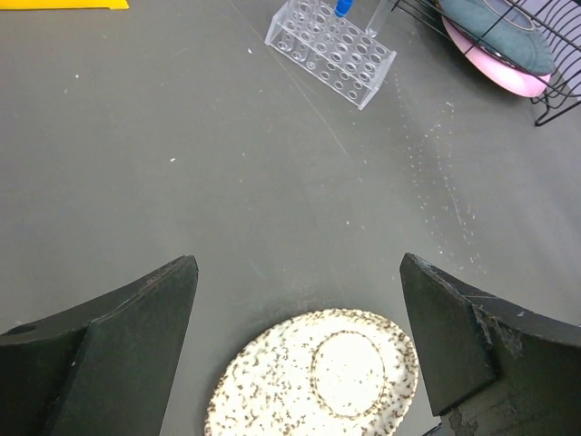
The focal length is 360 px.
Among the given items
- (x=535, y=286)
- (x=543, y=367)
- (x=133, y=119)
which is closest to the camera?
(x=543, y=367)

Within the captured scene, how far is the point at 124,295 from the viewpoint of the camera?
10.0cm

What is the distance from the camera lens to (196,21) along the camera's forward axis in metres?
0.366

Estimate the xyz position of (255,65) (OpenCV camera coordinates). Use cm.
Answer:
(-4.2, -16.1, 37.2)

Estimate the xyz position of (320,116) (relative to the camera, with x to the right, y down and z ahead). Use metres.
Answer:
(0.028, -0.109, 0.380)

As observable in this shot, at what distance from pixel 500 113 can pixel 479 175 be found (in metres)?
0.137

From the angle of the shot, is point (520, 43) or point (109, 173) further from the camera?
point (520, 43)

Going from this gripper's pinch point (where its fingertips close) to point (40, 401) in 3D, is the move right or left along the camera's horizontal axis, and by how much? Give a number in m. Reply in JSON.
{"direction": "left", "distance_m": 0.047}

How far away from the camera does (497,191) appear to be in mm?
443

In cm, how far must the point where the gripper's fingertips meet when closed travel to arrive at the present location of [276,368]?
14.8

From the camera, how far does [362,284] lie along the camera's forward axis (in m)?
0.324

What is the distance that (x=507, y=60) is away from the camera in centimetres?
46.0

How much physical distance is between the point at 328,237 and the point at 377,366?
11.7cm

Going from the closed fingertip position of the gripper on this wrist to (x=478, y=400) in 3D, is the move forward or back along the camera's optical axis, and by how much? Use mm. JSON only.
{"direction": "back", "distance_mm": 65}

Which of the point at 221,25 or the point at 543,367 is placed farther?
the point at 221,25

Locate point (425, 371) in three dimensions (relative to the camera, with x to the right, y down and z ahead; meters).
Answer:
(0.045, 0.052, 0.121)

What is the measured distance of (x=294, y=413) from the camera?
25.7 centimetres

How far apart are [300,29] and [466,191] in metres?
0.265

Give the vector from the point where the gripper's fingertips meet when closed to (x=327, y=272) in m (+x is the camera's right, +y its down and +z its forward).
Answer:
(0.027, 0.029, 0.166)

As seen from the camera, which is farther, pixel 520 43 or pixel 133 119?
pixel 520 43

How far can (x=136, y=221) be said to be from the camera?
27.1 cm

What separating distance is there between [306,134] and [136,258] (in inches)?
7.90

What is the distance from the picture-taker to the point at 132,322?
9.4 cm

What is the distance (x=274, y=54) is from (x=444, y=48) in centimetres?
28.4

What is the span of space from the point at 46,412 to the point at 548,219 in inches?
21.67

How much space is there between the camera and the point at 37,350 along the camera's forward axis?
61 millimetres

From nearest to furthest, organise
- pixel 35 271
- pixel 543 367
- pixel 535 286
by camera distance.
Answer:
pixel 543 367, pixel 35 271, pixel 535 286
